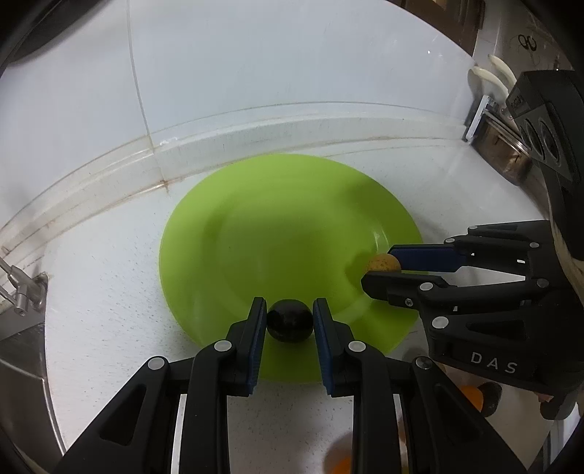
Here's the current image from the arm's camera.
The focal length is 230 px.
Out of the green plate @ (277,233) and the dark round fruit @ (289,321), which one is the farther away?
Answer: green plate
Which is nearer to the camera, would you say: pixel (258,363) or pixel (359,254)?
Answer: pixel (258,363)
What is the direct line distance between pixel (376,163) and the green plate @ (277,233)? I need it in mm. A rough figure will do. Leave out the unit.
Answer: 192
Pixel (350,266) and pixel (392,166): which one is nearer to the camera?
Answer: pixel (350,266)
